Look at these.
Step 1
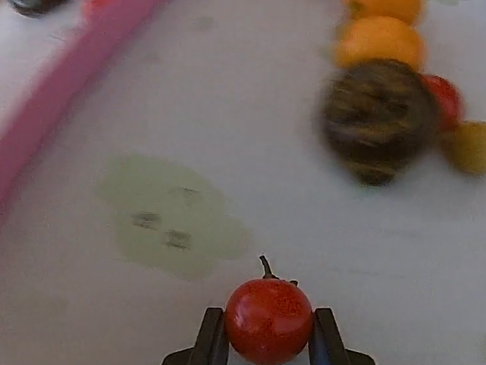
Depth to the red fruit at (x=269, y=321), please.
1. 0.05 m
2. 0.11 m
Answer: 2.
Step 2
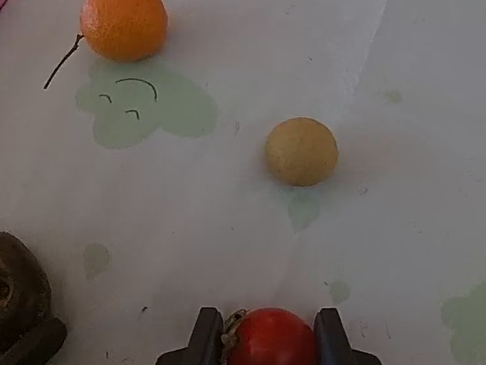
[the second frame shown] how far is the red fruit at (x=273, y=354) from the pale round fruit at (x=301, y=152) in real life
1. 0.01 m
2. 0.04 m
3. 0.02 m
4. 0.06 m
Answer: 4.
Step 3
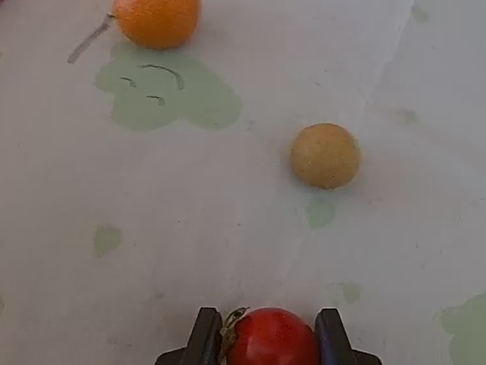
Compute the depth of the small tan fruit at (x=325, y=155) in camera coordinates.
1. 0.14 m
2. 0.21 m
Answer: 1.
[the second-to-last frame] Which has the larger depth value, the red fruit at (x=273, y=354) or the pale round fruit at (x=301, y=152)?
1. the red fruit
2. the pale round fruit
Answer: 2.
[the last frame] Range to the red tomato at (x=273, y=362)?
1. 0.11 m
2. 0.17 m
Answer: 1.
